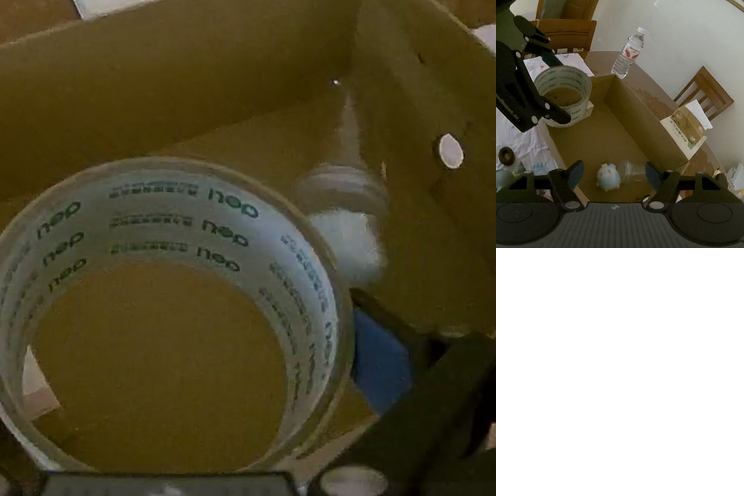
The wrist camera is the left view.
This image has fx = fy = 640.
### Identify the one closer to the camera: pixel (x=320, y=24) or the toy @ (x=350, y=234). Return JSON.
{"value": "toy @ (x=350, y=234)"}

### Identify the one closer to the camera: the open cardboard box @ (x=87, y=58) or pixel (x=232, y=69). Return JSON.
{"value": "open cardboard box @ (x=87, y=58)"}

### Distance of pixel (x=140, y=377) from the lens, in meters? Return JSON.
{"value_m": 0.301}

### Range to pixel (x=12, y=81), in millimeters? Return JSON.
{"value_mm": 286}

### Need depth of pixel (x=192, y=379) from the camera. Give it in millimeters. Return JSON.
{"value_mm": 302}

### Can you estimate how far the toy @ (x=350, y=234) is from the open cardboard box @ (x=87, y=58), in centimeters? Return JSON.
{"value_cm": 15.5}

